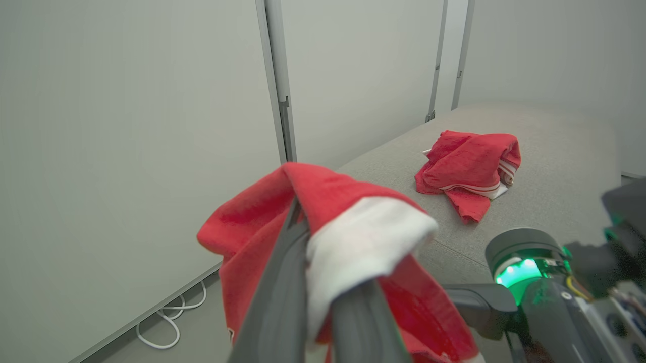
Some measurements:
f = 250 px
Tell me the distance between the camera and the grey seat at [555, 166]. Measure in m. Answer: roughly 0.538 m
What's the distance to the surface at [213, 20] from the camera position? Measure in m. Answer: roughly 0.542 m
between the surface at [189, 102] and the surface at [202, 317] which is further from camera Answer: the surface at [202, 317]
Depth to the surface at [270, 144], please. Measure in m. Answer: roughly 0.758 m
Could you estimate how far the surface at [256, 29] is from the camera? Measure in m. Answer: roughly 0.621 m
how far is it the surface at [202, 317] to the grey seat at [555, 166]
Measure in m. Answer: roughly 0.961 m
